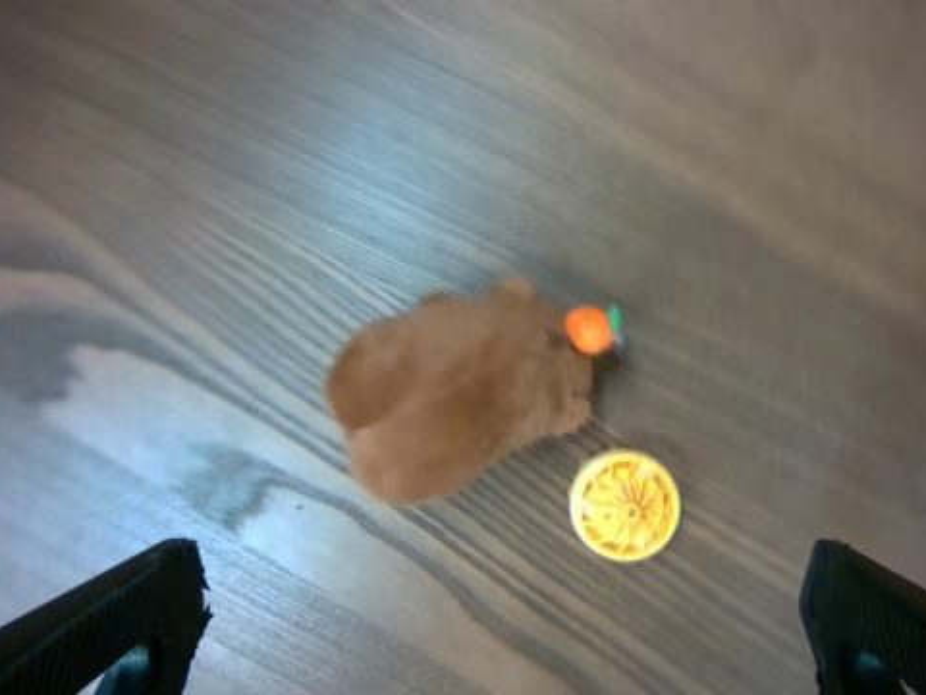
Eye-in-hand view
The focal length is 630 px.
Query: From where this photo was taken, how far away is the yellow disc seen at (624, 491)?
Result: Around 29 centimetres.
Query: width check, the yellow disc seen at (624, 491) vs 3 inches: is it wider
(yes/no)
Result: No.
